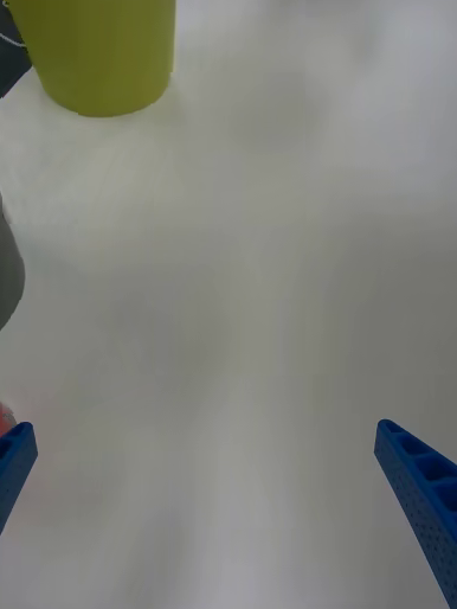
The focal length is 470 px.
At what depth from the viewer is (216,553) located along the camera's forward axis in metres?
0.33

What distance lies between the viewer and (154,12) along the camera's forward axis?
0.46 meters

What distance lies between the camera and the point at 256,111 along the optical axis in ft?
1.82

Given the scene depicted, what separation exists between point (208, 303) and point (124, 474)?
0.16 metres

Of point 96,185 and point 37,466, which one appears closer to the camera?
point 37,466

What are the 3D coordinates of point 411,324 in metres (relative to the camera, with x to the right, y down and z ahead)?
(0.167, 0.018, 0.431)

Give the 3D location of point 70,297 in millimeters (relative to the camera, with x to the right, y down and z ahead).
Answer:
(-142, -6, 412)

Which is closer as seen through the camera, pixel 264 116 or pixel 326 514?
pixel 326 514

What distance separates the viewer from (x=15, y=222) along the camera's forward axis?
449 mm

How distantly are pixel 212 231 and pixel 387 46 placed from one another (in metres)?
0.41

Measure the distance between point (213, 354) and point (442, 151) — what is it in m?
0.37

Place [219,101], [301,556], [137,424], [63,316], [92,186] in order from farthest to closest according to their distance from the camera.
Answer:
[219,101] > [92,186] > [63,316] > [137,424] > [301,556]

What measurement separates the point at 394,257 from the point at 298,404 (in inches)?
7.33

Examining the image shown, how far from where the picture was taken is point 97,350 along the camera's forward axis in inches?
15.36

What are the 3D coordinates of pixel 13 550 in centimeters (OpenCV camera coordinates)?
(-14.8, 17.0, 31.4)

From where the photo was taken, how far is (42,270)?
16.69 inches

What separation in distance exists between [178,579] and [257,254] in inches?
11.05

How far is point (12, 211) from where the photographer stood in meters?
0.46

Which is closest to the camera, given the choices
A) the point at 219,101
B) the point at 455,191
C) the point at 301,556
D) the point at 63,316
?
the point at 301,556

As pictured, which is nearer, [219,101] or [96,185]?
[96,185]

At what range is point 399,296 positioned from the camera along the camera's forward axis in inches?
17.50

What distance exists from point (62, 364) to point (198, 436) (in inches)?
5.03

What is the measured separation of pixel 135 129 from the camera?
52.4 cm
